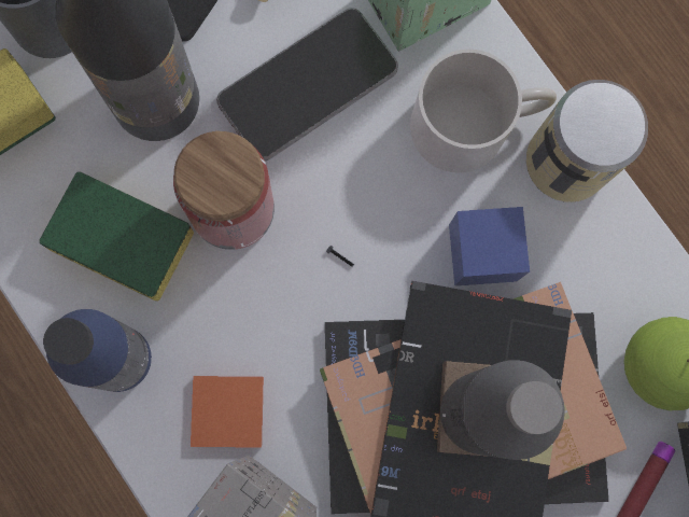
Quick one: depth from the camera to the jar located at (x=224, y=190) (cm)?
72.3 cm
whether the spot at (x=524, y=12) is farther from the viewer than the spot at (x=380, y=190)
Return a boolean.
true
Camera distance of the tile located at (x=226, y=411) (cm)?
80.5 cm
